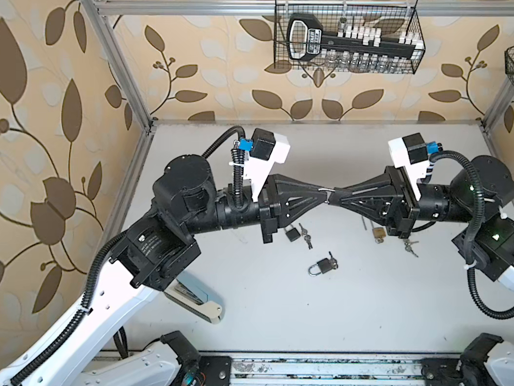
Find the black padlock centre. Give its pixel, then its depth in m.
(326, 264), 0.906 m
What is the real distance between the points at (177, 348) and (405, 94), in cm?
95.8
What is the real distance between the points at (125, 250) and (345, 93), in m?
0.885
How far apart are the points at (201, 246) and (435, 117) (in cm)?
102.5
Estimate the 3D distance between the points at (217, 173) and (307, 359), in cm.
54.4
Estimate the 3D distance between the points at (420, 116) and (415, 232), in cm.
74.0
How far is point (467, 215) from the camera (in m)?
0.531
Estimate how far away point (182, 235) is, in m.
0.465
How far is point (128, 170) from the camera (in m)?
1.175
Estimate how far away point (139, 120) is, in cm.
123.7
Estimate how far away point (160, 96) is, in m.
1.199
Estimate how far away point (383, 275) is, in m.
0.908
